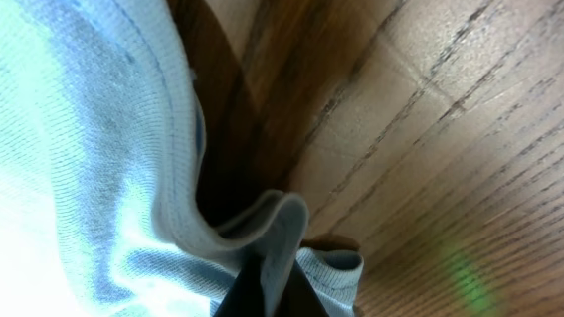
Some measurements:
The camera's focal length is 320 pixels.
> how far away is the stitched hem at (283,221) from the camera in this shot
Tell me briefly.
Estimated at 8.1 centimetres.
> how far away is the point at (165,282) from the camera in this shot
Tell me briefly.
Estimated at 9.4 centimetres.
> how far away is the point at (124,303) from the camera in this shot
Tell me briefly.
Estimated at 10.7 centimetres.
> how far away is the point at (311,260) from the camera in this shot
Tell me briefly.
Estimated at 9.2 centimetres.
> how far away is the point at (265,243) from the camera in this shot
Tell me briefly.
Estimated at 8.2 centimetres.
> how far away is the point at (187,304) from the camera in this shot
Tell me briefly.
Estimated at 10.7 centimetres.
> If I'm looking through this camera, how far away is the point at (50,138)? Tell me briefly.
6.7 centimetres, roughly.
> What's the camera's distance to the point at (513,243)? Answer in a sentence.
I'd estimate 8.7 centimetres.
